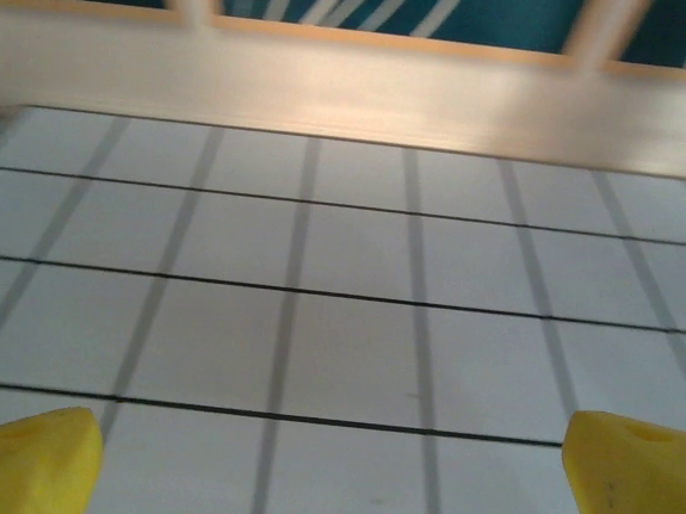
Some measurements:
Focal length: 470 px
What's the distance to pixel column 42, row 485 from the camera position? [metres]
0.074m
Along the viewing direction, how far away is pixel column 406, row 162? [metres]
0.480m
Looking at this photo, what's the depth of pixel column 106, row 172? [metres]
0.425m
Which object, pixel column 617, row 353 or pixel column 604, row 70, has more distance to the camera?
pixel column 604, row 70
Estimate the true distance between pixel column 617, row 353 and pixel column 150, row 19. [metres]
0.473m
